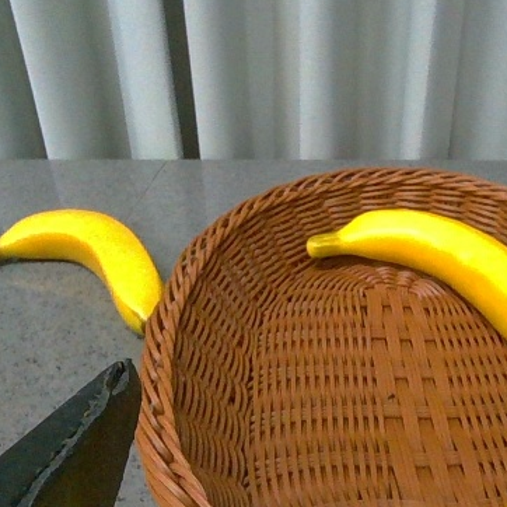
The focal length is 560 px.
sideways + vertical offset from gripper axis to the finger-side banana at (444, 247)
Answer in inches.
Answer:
3.3 to the right and 4.5 down
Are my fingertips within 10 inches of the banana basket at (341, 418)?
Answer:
yes
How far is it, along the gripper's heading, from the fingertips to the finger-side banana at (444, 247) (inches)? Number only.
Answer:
9.5
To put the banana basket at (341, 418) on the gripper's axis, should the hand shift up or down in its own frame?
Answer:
down
